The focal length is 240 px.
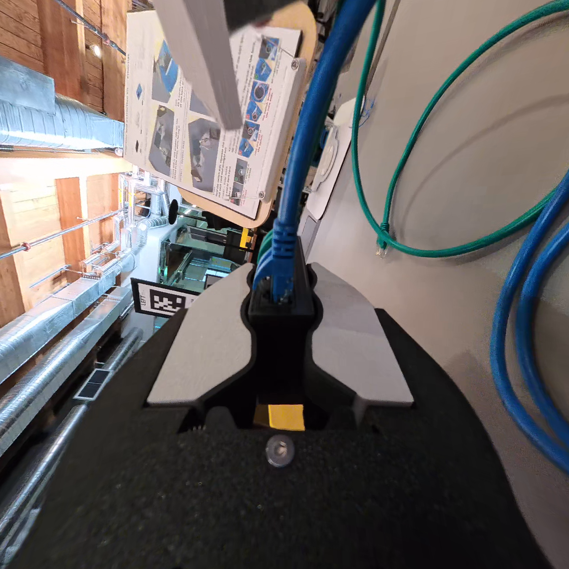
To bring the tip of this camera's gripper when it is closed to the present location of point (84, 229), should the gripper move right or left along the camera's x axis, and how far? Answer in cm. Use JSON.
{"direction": "left", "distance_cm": 314.3}

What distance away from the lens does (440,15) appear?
25.9 cm

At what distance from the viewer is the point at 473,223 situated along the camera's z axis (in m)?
0.172

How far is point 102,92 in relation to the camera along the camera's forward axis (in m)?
3.952

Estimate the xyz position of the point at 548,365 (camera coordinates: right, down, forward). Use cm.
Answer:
(13.1, 4.0, 11.8)

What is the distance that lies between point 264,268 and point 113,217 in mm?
5935

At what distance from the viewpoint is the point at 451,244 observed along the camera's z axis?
18.6 cm

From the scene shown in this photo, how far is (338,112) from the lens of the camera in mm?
526

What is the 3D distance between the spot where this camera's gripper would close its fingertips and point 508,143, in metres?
0.174

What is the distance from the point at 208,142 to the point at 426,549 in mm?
551

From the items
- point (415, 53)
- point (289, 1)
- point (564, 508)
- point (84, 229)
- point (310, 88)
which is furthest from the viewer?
point (84, 229)

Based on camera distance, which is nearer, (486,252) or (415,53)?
(486,252)

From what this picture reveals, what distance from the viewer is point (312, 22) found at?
341 mm

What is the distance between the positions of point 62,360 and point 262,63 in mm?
4401

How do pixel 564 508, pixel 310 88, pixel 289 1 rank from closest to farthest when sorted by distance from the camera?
pixel 310 88 → pixel 289 1 → pixel 564 508

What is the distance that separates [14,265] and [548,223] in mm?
4132

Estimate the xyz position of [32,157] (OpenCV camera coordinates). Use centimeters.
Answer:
(-244.7, -123.3, 231.7)

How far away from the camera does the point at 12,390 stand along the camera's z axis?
2.766 meters

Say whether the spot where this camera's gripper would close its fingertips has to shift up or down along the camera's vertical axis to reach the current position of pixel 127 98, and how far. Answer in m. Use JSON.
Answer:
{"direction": "up", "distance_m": 0.421}

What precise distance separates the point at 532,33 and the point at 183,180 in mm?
522

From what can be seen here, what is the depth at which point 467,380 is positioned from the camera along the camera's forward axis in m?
0.153

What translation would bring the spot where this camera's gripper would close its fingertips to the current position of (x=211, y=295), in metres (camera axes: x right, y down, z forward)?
(-0.030, 0.014, -0.043)

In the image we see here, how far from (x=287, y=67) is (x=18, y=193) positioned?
413.4 cm

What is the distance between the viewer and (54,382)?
10.356 feet

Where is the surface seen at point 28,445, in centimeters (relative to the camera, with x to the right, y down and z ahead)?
(-389.3, 244.5, 362.4)

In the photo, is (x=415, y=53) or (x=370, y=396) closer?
(x=370, y=396)

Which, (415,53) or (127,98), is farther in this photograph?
(127,98)
